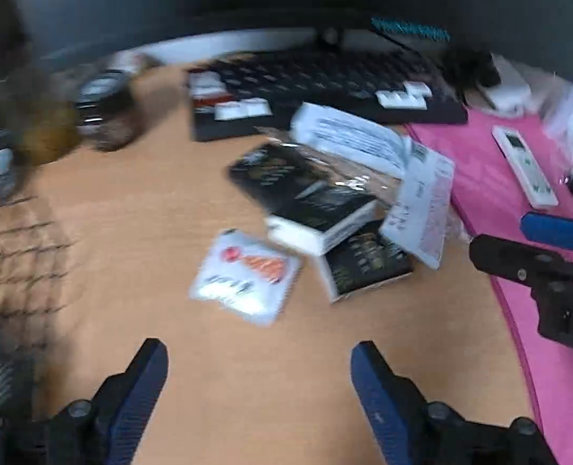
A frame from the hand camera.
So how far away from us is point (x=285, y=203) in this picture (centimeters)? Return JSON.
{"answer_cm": 24}
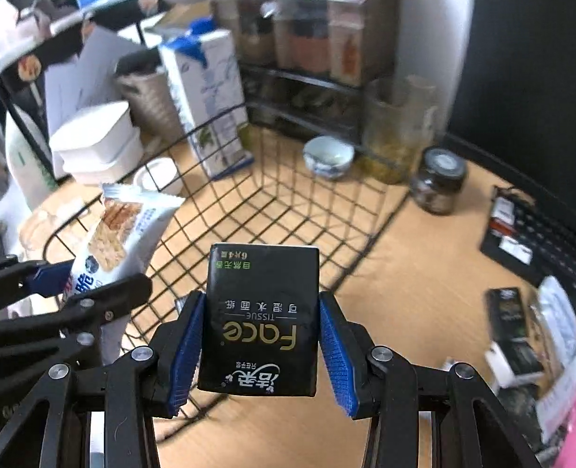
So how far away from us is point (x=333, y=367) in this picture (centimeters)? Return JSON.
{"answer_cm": 9}
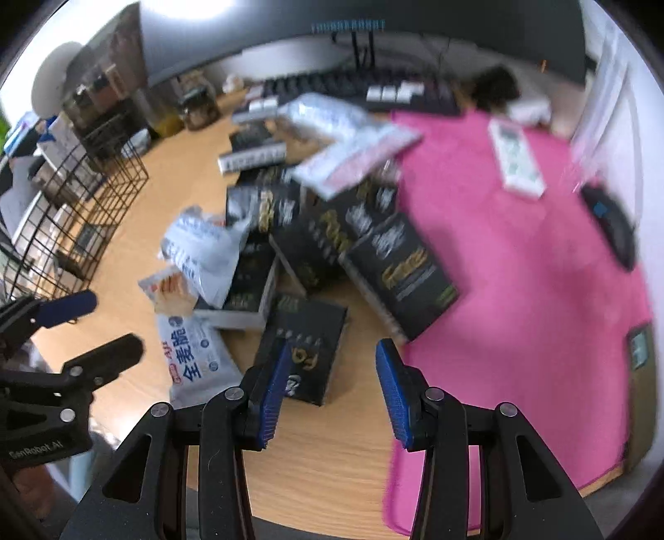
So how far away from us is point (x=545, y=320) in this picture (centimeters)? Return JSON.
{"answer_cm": 14}
